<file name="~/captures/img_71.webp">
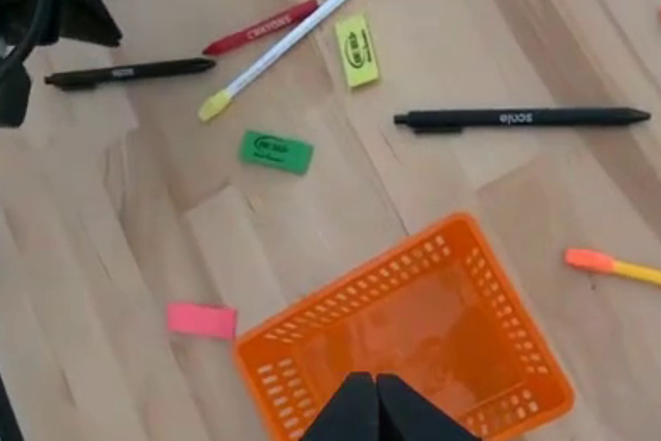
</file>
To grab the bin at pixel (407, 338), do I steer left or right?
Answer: right
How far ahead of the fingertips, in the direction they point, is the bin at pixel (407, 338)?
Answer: approx. 219 millimeters
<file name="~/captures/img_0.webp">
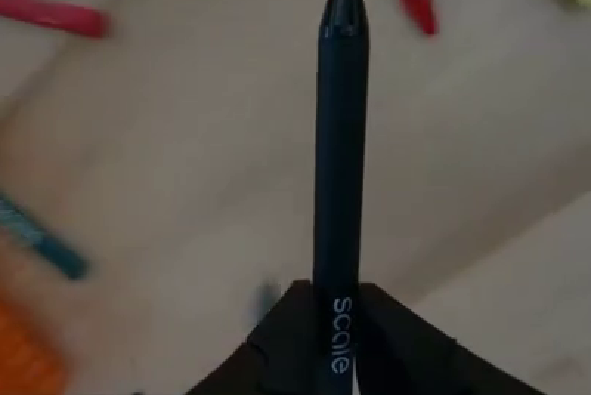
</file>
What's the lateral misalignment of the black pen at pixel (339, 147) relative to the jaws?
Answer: 2 millimeters left
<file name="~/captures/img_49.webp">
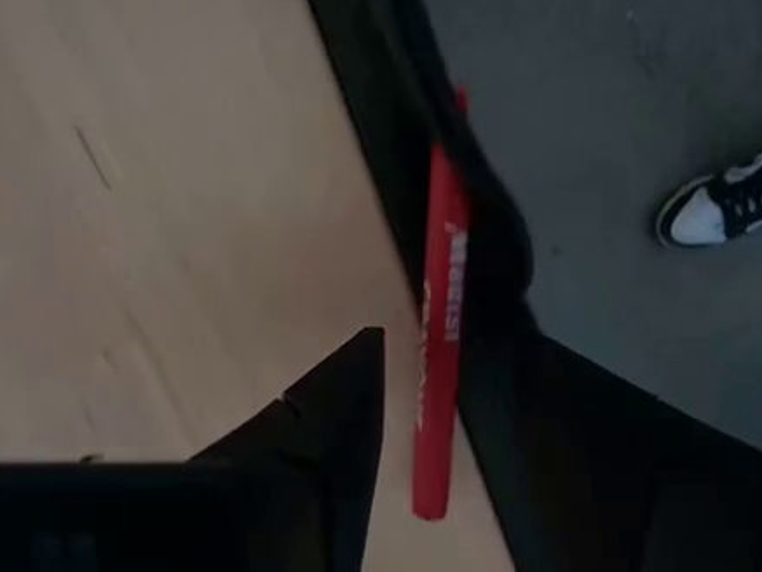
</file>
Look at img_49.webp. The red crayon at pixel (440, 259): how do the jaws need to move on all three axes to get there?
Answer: 3 millimeters left / 16 millimeters up / 13 millimeters forward
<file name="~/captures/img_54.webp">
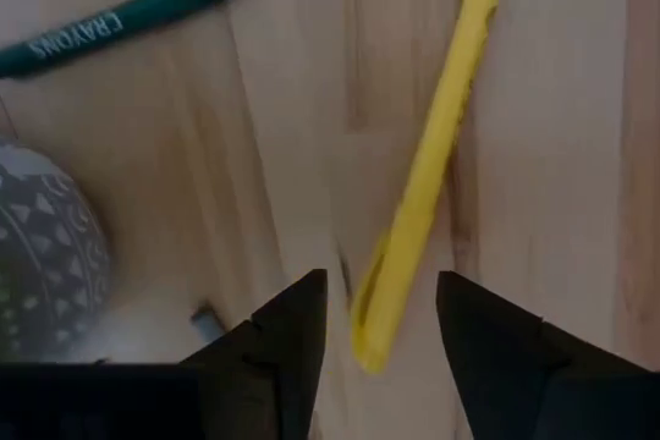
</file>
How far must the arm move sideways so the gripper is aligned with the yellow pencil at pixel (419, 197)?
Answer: 10 millimeters right
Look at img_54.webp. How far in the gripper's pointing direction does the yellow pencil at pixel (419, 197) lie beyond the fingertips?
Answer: approx. 21 millimeters
